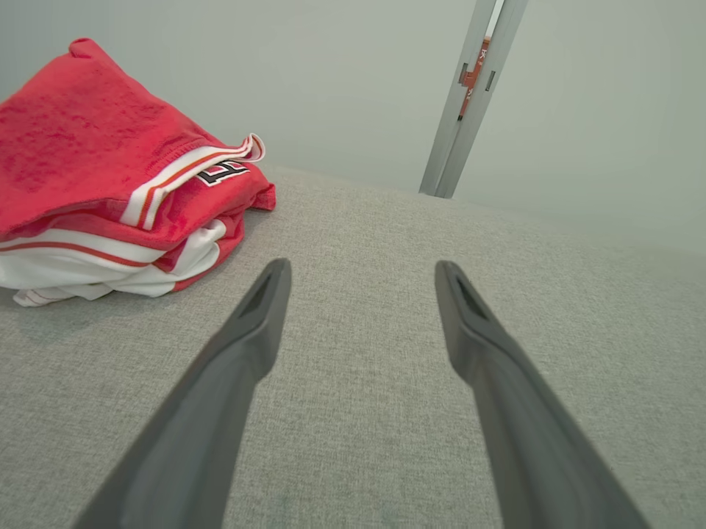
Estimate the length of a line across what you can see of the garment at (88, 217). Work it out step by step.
Physical size: about 15.3 cm
Endpoints: (38, 305), (158, 98)
Size in pixels = sqrt((158 - 38)^2 + (305 - 98)^2) = 239 px
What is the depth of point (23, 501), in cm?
14.5
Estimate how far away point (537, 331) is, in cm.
27.1
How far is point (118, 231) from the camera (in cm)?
19.8
